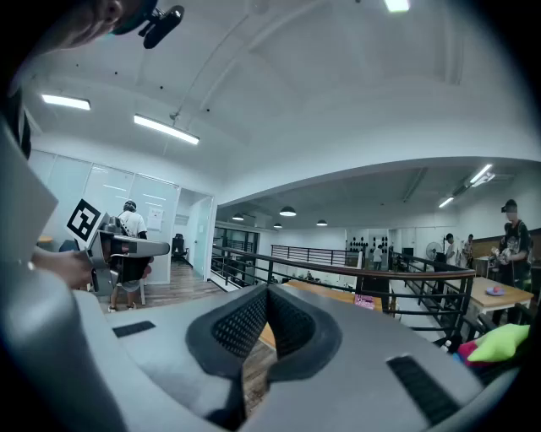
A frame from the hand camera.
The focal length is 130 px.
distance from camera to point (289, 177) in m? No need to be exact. 1.9 m
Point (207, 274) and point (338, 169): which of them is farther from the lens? point (207, 274)
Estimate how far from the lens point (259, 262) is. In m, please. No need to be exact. 7.2 m
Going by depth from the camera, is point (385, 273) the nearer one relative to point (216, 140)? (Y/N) Y
